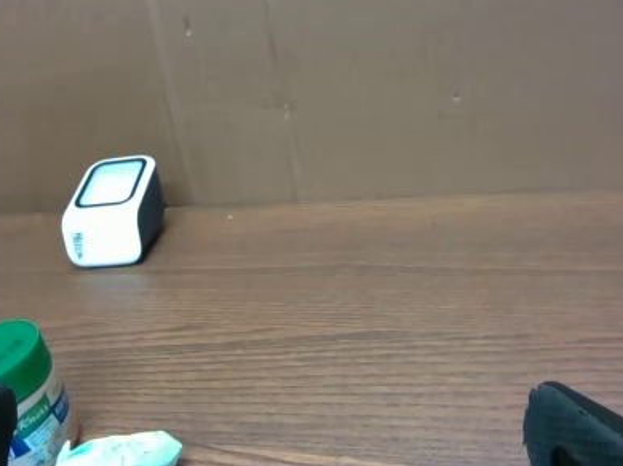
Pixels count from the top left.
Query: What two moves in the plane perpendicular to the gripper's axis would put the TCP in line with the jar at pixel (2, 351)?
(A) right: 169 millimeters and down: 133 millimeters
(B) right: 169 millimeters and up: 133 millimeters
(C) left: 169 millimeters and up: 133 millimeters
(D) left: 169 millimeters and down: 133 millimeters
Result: (D)
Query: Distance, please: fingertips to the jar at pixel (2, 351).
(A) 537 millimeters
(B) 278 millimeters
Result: (B)
